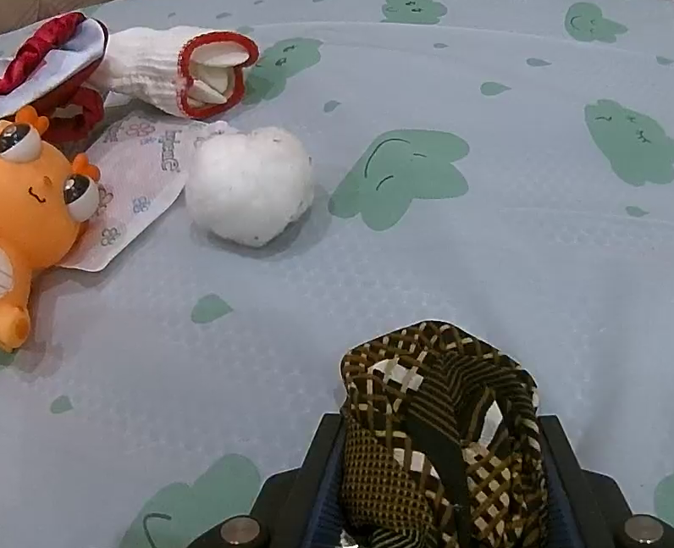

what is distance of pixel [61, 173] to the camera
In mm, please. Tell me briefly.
163 millimetres or so.
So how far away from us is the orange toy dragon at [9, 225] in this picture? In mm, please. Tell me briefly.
The camera is 149 millimetres from the orange toy dragon at [9, 225].
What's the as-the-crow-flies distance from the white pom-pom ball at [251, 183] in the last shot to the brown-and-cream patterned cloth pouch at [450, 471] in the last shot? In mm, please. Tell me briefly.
~105 millimetres
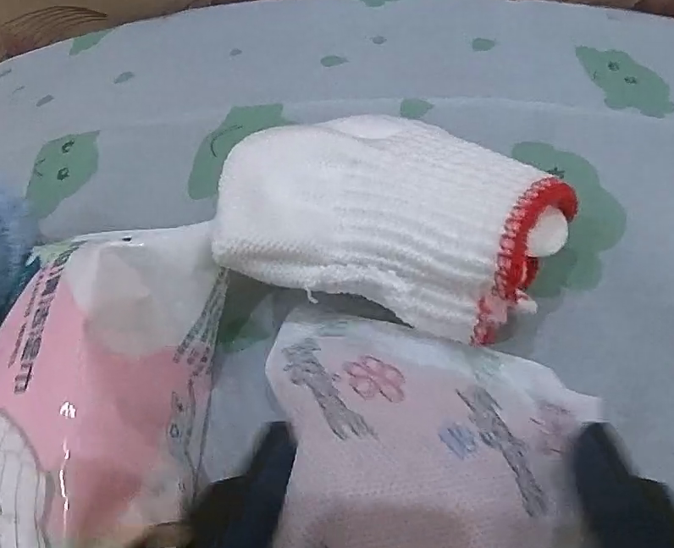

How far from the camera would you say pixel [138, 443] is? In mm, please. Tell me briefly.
The depth is 105 millimetres.
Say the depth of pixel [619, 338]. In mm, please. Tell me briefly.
Roughly 130 millimetres.
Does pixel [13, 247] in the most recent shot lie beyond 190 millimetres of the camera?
No.
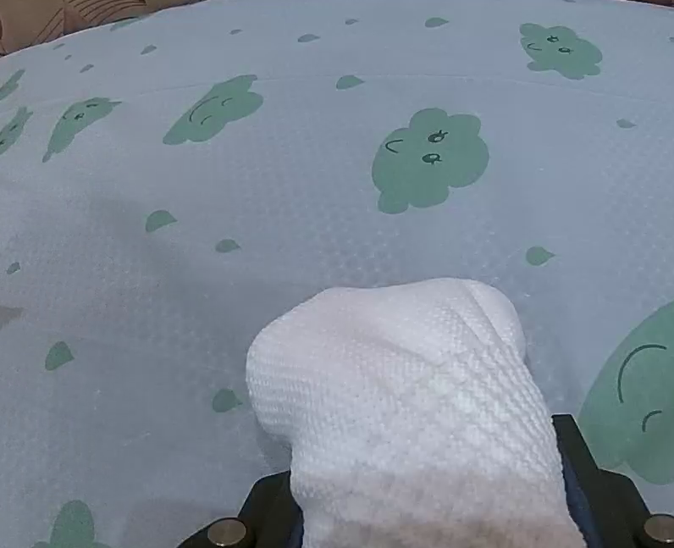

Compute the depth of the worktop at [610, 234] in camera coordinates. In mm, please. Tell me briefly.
Around 156 millimetres.
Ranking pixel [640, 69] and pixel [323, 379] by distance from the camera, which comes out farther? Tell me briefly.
Pixel [640, 69] is further away.
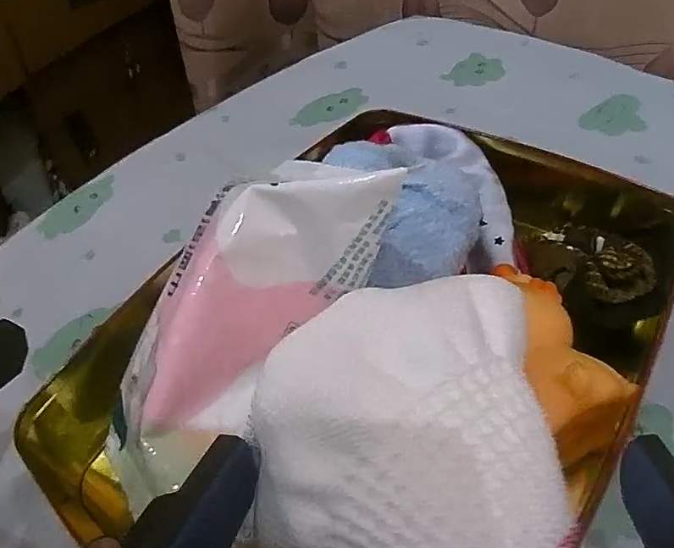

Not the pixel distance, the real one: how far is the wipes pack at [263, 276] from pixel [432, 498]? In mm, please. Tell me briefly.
Around 74 millimetres.
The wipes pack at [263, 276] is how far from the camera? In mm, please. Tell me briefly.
The depth is 143 millimetres.
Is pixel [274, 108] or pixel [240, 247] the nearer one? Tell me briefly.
Pixel [240, 247] is in front.
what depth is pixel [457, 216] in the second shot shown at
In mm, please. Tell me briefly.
114 millimetres or so.
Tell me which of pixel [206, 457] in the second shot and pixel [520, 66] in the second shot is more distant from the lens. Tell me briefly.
The farther one is pixel [520, 66] in the second shot.
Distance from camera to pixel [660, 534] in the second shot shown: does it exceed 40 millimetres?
Yes.
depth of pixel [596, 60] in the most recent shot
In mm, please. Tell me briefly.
389 millimetres or so.
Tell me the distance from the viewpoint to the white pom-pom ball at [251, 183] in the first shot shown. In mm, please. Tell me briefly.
Roughly 159 millimetres from the viewpoint.
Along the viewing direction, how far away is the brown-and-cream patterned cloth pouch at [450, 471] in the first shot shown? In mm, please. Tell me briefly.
Its depth is about 91 millimetres.
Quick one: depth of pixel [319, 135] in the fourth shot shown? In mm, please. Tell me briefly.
Depth: 357 millimetres.
